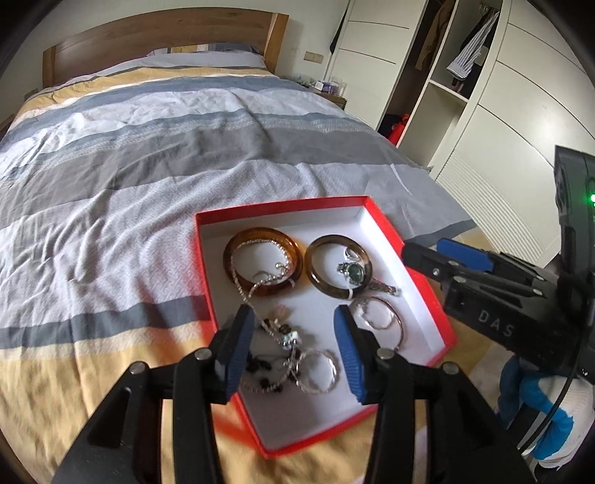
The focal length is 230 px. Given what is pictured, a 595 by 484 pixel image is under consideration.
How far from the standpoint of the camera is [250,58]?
3.341 feet

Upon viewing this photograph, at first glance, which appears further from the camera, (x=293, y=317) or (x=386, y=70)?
(x=386, y=70)

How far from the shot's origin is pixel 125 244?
19.3 cm

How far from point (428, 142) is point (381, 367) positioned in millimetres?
1742

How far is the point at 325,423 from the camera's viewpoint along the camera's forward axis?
0.470 feet

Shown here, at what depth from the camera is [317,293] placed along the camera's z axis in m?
0.217

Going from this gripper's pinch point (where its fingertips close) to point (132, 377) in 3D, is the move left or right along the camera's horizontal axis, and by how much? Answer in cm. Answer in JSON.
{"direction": "left", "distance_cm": 5.7}

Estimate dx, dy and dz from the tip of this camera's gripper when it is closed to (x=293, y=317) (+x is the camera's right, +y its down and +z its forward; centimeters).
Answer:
(-0.1, 2.4, 6.6)

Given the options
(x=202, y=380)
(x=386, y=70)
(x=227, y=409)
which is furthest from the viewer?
(x=386, y=70)

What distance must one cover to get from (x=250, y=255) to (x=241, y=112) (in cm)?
39.7

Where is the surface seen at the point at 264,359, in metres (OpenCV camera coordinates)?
(-0.024, 0.087, 0.166)

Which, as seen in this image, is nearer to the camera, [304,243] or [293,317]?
[293,317]

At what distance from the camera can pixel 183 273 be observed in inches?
7.51

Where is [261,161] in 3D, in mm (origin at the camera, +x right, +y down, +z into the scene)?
(-46, -128, 309)

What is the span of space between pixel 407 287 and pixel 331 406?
0.154 metres

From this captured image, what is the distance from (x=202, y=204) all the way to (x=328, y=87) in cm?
170.3

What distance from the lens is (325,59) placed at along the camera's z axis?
1432 mm

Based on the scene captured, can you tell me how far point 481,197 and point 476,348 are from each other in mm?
969

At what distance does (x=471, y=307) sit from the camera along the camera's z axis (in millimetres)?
80

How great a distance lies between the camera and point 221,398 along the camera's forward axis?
61 millimetres

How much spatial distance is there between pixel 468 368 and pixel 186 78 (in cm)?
127.6

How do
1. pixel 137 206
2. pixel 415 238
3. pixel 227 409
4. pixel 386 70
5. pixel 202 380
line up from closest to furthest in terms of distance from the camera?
pixel 202 380, pixel 227 409, pixel 137 206, pixel 415 238, pixel 386 70

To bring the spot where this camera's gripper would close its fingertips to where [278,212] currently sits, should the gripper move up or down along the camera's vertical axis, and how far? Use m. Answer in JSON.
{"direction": "up", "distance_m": 0.075}

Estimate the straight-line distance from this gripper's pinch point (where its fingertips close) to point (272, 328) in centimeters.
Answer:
6.3

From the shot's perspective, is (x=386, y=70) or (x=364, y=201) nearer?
(x=364, y=201)

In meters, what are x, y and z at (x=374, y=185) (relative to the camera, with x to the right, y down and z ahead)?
(0.135, -0.109, 0.356)

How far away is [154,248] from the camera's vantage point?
0.198m
